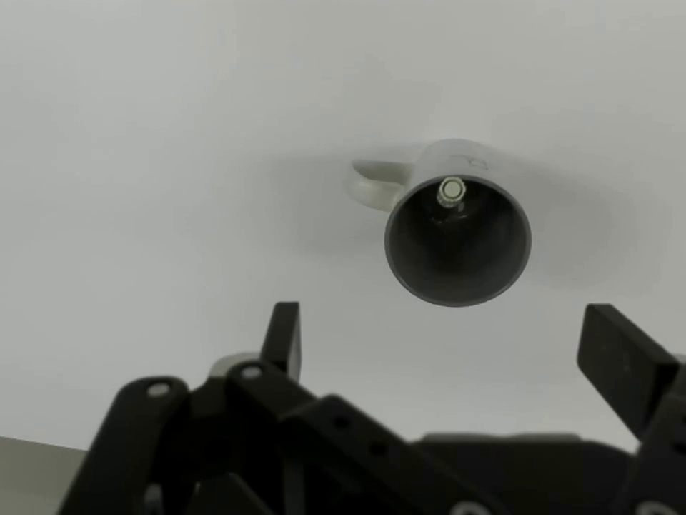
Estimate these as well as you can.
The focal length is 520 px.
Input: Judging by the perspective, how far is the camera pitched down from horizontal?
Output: 62 deg
